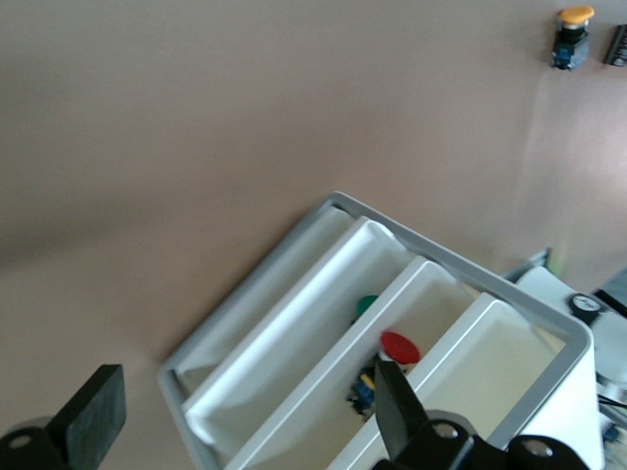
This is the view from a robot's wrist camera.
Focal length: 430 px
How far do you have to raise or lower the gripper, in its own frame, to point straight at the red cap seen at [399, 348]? down by 8.0 centimeters
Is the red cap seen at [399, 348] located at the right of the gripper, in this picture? yes
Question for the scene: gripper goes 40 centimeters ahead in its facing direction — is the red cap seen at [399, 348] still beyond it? no
